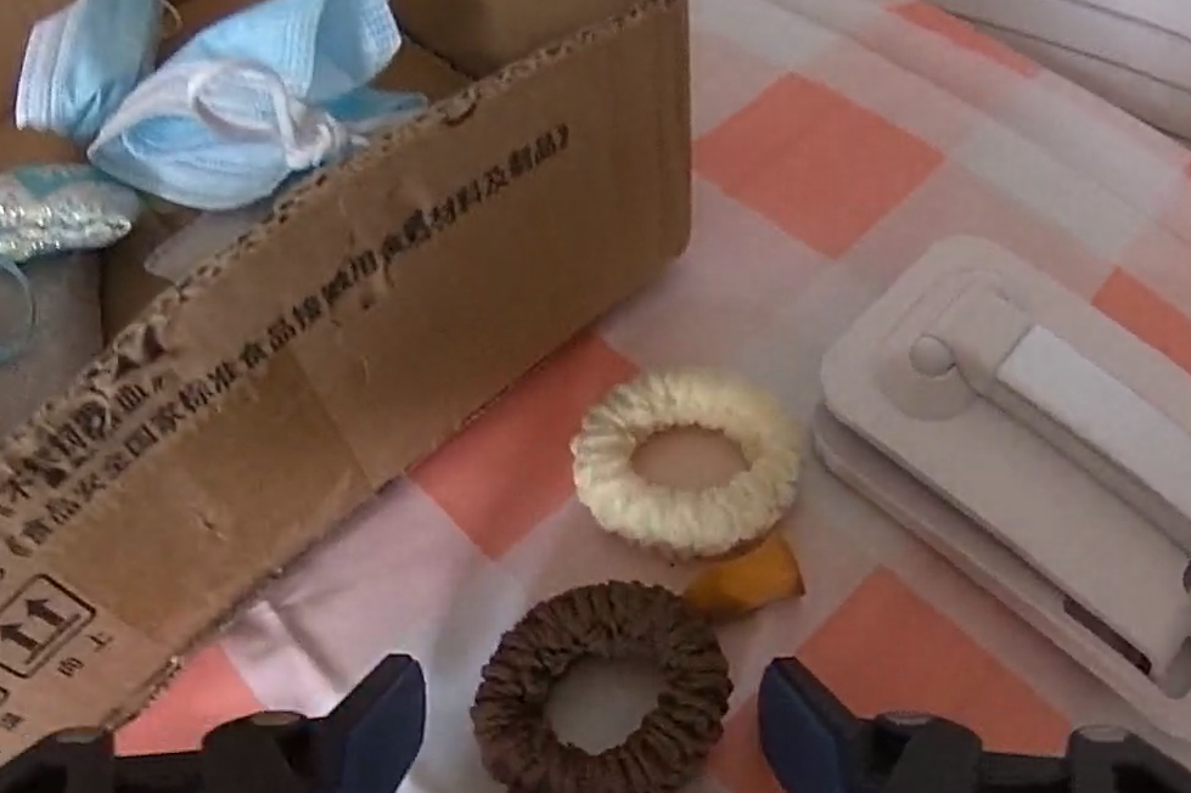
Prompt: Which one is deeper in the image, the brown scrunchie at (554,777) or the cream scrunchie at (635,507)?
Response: Looks like the cream scrunchie.

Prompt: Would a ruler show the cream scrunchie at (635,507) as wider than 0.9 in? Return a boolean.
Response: True

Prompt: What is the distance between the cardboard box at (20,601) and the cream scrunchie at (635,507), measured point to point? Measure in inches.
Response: Estimated: 4.6 in.

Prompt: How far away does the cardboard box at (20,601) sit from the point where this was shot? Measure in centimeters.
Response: 12.8 cm from the camera.

